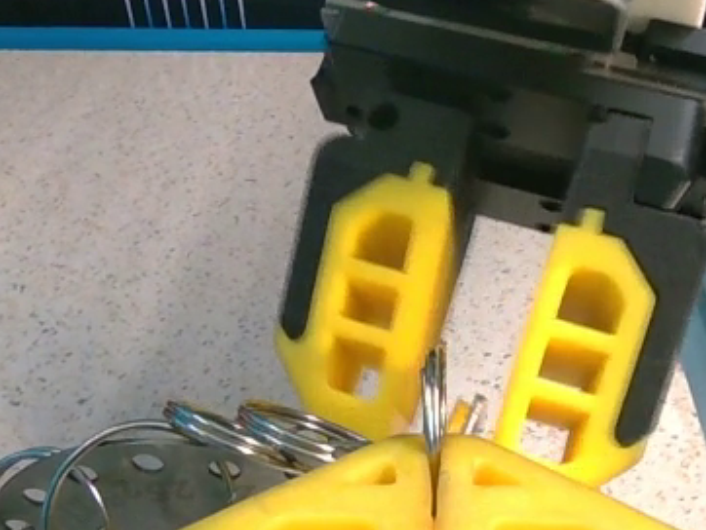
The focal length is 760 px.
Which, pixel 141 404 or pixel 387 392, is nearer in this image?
pixel 387 392

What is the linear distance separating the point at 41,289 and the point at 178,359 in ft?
0.340

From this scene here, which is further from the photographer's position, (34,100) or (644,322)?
(34,100)

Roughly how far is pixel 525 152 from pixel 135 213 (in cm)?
38.2

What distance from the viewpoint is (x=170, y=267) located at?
0.448 meters

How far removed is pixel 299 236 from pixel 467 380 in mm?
244

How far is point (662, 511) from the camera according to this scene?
30.7 centimetres

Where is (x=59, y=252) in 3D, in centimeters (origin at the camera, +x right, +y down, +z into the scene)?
(-17.2, -0.8, 46.6)

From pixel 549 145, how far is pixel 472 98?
1.8cm

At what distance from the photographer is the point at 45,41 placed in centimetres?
73.9

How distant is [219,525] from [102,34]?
747mm

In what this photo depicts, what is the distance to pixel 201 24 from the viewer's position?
2.403 ft

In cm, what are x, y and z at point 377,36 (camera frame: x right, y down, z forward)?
(0.4, -4.1, 13.4)

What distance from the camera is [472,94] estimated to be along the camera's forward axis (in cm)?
13.4

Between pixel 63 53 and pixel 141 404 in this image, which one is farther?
pixel 63 53

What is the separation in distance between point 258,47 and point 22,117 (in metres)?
0.220

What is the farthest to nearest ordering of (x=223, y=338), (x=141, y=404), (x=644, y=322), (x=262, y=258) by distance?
(x=262, y=258), (x=223, y=338), (x=141, y=404), (x=644, y=322)

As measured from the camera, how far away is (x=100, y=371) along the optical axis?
0.391 m

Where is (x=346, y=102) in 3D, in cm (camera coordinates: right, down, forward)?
(-0.1, -3.2, 14.8)

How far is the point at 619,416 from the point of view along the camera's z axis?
0.412 feet

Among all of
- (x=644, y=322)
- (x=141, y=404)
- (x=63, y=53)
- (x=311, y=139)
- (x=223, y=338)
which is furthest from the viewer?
(x=63, y=53)

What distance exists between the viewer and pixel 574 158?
0.464ft

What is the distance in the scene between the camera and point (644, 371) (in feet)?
0.407
